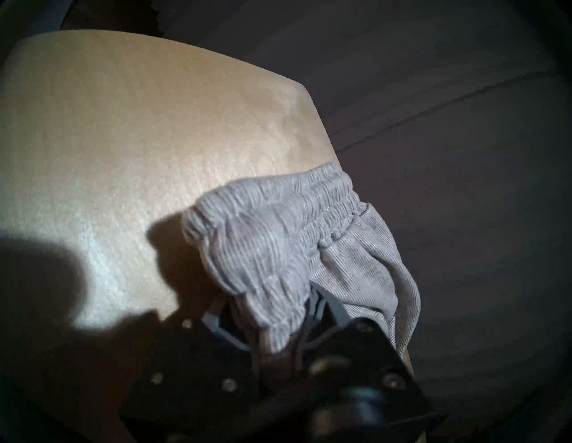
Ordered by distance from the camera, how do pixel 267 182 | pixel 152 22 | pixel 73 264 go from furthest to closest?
pixel 152 22 > pixel 267 182 > pixel 73 264

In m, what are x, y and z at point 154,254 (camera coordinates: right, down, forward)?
(-0.052, 0.014, 0.085)

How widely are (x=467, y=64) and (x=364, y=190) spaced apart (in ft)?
1.757

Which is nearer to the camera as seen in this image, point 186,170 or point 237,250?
point 237,250

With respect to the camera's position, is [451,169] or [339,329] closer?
[339,329]

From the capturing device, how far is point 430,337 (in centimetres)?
87.1

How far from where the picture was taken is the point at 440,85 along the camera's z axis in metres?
0.570

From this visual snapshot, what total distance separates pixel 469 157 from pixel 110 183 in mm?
863

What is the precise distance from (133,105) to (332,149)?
27.4 centimetres

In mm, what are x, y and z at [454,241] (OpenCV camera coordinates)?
(614, 76, 709)

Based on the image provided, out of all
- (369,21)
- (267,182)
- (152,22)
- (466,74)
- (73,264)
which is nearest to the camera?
(73,264)

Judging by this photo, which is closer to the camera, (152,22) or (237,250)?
(237,250)

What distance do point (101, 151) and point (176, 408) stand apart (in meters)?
0.093

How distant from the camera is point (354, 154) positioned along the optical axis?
0.775 meters

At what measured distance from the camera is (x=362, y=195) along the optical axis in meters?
0.813

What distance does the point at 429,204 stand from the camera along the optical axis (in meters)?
0.712

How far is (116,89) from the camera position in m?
0.085

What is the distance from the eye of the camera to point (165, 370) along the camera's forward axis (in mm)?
55

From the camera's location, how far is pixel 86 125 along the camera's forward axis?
0.072 m

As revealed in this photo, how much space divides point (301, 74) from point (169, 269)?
876 mm

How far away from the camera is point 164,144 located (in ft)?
0.331

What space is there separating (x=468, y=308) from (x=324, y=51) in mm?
1128

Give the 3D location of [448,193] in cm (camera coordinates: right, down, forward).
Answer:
(55.8, -9.1, 67.0)
